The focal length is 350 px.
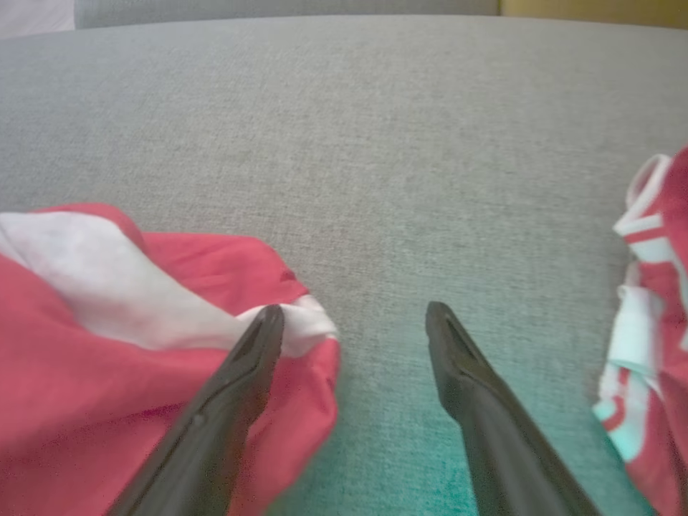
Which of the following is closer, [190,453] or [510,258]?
[190,453]

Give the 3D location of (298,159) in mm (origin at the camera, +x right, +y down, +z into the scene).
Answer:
(-22, -48, 177)

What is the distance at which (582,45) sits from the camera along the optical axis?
23.2 cm

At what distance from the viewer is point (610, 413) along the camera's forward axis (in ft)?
0.328

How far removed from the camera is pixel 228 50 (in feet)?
0.826

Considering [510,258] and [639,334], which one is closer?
[639,334]

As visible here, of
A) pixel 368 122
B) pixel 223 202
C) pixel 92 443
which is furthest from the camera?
pixel 368 122

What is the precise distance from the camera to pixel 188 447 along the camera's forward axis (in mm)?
60

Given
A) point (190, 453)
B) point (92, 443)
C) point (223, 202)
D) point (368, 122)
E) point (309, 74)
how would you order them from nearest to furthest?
point (190, 453), point (92, 443), point (223, 202), point (368, 122), point (309, 74)

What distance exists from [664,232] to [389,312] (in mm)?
89

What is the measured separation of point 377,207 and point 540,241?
6.8 centimetres

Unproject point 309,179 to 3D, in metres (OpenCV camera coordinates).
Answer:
(-0.016, -0.036, 0.168)

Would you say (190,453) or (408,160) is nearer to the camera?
(190,453)

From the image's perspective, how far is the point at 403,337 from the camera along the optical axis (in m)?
0.126

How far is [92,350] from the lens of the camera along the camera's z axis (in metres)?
0.083

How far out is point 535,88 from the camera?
200 mm

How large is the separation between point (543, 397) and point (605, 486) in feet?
0.099

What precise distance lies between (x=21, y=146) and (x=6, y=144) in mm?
13

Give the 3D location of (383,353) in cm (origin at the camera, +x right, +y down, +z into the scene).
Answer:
(1.4, 3.4, 12.3)

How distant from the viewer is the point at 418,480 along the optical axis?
0.339ft

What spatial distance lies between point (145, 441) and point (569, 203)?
0.178 m

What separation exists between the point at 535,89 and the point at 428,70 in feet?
0.201

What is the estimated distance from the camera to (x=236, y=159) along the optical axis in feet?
0.591
